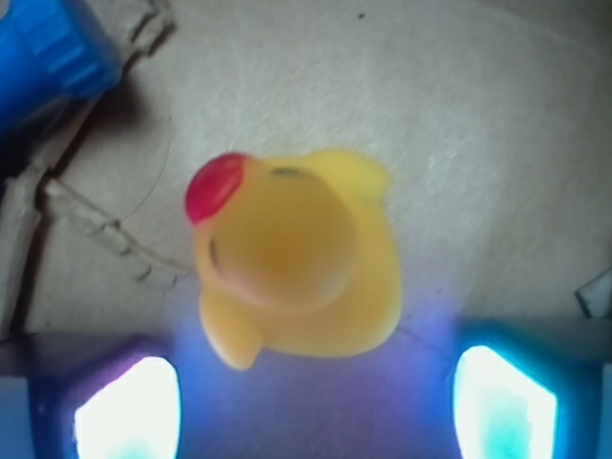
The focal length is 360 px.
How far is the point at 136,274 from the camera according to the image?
6.4 cm

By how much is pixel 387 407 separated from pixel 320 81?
6.0 centimetres

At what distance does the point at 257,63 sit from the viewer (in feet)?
0.210

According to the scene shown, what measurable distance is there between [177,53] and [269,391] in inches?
2.50

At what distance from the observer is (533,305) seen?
0.064 m

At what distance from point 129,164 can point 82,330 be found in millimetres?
31

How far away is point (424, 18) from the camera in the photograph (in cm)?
6.3

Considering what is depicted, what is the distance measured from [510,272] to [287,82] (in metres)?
0.053

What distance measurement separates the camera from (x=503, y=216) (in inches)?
2.52

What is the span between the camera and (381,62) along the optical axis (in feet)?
0.210

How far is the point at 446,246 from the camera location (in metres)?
0.064

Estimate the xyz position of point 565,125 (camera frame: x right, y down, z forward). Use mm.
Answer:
(48, -19, 64)

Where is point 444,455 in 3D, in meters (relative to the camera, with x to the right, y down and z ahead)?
(0.026, 0.042, 0.064)

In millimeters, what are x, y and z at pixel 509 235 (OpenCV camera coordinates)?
(37, 1, 64)

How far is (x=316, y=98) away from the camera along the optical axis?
6.4 cm

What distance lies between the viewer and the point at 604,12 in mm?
61

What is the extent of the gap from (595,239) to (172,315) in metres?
0.079

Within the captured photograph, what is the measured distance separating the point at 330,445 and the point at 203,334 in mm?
31
